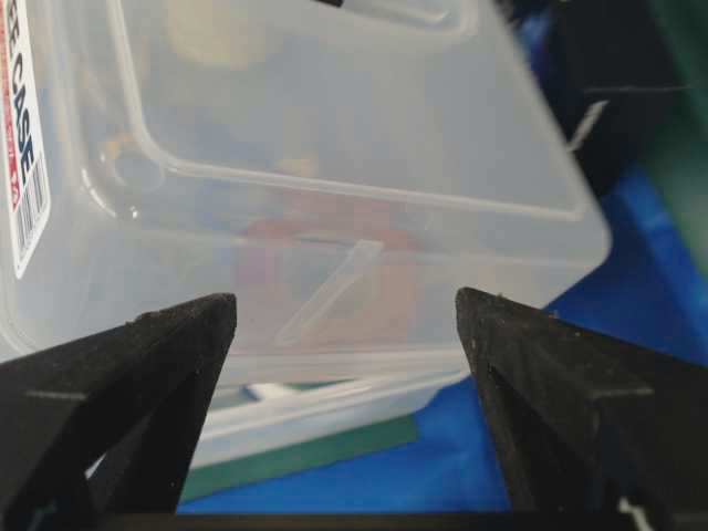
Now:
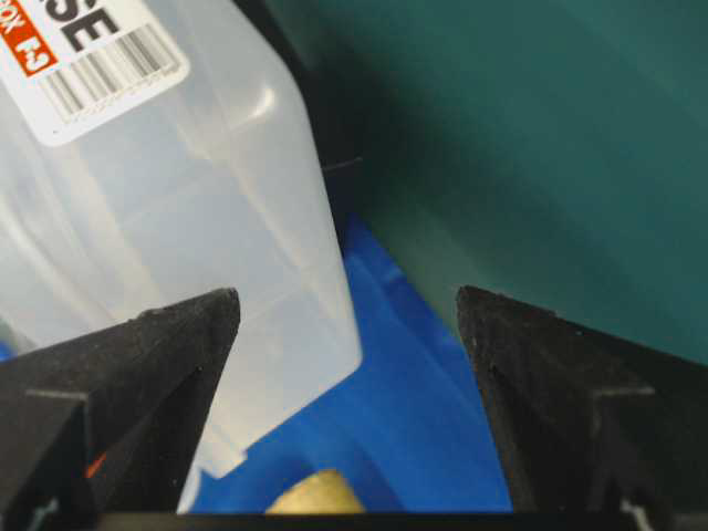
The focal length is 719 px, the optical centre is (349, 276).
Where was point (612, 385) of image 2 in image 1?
on the gripper
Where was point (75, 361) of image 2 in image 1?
on the gripper
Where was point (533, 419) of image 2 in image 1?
on the gripper
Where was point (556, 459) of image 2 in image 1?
on the gripper
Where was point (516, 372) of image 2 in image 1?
on the gripper
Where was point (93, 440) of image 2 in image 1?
on the gripper
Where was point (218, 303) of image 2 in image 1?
on the gripper
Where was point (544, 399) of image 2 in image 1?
on the gripper
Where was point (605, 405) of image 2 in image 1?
on the gripper
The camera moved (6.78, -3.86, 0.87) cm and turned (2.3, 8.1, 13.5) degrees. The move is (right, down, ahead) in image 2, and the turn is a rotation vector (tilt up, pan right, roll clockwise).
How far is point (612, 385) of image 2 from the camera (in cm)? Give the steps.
Same point in image 1: it moves with the camera, so can't triangulate
Estimated depth ≈ 9.1 cm
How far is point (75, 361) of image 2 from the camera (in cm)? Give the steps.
Same point in image 1: it moves with the camera, so can't triangulate
Estimated depth ≈ 10.2 cm
